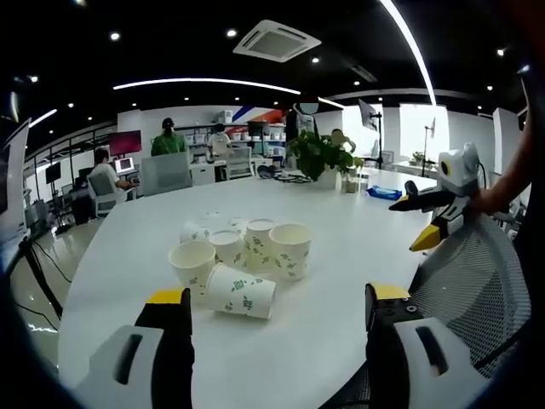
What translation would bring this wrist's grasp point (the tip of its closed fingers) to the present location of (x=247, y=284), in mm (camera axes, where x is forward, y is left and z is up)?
(87, 35, -52)

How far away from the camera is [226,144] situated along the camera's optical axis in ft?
13.513

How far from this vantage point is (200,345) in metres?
0.165

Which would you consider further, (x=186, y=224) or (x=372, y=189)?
(x=372, y=189)

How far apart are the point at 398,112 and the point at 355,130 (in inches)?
67.65

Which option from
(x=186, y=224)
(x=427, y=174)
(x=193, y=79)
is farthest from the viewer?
(x=193, y=79)

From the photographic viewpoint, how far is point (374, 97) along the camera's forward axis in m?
4.462

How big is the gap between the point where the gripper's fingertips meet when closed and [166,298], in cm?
7.6

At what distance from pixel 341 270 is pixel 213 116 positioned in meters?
5.953

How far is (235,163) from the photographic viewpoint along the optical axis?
3.060 meters

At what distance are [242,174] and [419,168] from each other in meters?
3.312

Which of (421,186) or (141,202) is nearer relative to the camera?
(141,202)

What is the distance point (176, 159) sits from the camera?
4.649 feet

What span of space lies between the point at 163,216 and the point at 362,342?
2.383 feet

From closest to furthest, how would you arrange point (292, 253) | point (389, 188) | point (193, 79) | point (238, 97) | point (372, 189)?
point (292, 253), point (372, 189), point (389, 188), point (193, 79), point (238, 97)

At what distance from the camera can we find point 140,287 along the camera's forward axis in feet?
0.809

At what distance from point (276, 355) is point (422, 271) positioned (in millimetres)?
322

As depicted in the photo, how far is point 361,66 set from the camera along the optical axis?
2.899m

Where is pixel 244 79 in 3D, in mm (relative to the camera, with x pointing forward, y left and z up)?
(3393, 743, 2869)

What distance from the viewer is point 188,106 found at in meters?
4.388

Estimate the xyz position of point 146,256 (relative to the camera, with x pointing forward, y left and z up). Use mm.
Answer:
(350, 328, -131)

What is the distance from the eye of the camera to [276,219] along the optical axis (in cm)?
56.0

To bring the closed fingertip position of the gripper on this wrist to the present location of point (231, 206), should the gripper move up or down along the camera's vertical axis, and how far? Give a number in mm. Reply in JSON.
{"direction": "up", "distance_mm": 40}

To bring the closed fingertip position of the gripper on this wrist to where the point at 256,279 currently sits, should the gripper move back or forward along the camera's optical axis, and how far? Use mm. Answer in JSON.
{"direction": "forward", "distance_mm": 100}

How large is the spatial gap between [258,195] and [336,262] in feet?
1.843

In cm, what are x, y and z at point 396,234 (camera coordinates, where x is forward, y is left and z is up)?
(41.6, -33.2, -8.6)

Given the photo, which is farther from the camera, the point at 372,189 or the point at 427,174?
the point at 427,174
